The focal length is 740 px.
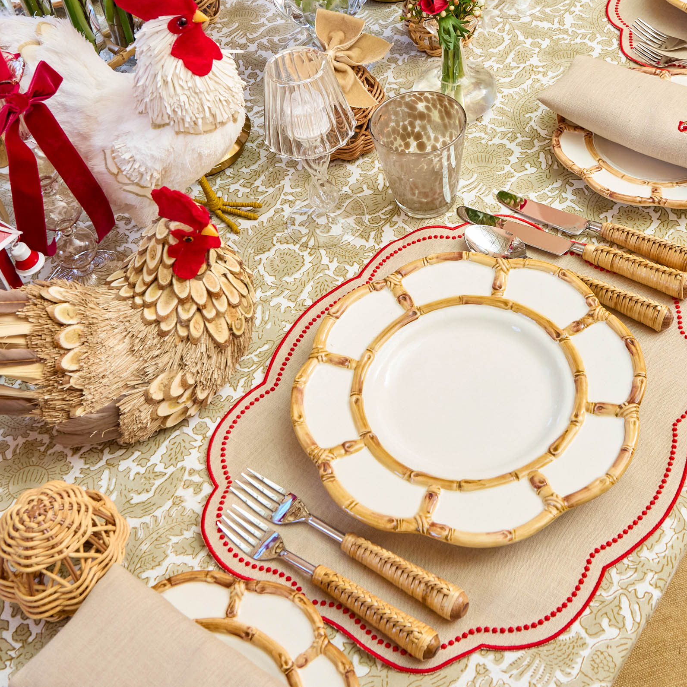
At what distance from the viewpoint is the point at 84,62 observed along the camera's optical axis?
106 cm

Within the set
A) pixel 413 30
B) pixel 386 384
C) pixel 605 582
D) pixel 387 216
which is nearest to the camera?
pixel 605 582

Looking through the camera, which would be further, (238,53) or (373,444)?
(238,53)

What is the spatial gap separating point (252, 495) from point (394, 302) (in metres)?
0.30

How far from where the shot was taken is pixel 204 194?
1.22m

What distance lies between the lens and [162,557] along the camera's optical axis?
2.83ft

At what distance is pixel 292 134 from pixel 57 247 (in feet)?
1.35

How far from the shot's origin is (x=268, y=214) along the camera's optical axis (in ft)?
3.93

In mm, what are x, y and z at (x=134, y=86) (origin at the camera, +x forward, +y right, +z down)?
(1001, -281, -347)

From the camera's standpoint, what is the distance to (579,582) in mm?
765

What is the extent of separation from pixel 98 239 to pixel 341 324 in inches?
16.6

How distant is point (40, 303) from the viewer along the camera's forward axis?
2.83ft

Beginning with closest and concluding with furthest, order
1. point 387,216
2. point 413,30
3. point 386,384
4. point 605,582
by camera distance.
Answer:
point 605,582 → point 386,384 → point 387,216 → point 413,30

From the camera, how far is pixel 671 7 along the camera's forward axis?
4.38 ft

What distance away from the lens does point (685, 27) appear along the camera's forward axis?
4.26 ft

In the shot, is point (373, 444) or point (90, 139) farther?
point (90, 139)

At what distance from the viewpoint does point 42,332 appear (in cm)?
85

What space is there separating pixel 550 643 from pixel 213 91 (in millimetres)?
790

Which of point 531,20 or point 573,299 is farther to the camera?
point 531,20

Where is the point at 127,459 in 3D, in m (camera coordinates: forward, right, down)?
(0.96, -0.27, 0.15)

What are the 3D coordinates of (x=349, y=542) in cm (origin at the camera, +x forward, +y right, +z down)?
(80, 1, 21)

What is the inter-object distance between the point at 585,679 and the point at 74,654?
0.48 m

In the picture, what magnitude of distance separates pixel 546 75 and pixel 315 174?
0.51 m
